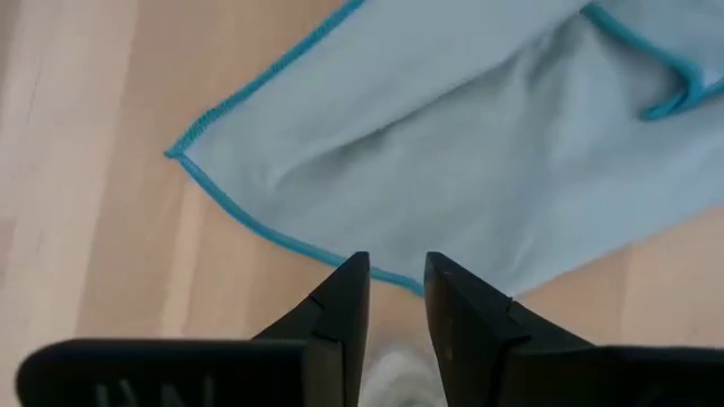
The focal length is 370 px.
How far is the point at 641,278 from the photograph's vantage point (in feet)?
0.589

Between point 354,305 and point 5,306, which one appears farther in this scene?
point 5,306

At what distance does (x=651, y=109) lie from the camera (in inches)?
7.06

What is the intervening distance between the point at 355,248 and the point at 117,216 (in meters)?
0.133

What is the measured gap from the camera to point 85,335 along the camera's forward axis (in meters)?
0.196

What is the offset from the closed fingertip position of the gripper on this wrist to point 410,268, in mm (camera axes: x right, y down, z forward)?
(13, 12, 77)

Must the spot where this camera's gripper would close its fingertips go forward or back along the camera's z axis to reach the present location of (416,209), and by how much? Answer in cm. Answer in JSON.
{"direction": "forward", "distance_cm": 7.9}

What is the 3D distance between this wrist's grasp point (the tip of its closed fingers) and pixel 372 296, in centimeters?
8.2

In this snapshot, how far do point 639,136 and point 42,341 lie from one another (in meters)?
0.330

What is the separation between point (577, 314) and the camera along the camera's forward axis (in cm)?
18.0

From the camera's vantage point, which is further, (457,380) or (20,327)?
(20,327)

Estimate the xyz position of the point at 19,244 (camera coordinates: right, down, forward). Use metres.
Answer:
(-0.193, 0.021, 0.202)

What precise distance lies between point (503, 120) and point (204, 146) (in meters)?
0.160

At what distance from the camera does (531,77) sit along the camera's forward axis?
0.188 metres

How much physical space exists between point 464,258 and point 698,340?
0.389 ft

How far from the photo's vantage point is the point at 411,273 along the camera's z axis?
0.612ft

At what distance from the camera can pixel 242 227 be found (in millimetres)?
194

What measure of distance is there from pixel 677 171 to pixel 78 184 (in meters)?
0.314

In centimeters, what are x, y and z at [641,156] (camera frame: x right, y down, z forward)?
(13.6, -2.5, 17.8)

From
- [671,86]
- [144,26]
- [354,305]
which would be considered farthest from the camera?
[144,26]

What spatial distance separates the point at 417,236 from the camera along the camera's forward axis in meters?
0.188

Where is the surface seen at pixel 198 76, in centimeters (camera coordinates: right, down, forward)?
(-9.3, -7.3, 20.3)

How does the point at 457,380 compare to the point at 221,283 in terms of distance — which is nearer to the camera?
the point at 457,380

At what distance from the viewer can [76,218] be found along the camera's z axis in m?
0.201

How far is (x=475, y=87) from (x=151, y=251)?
0.194 meters

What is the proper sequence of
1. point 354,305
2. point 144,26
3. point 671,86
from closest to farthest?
point 354,305 < point 671,86 < point 144,26

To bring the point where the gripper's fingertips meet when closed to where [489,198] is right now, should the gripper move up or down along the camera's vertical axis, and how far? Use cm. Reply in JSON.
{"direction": "up", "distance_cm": 2.4}
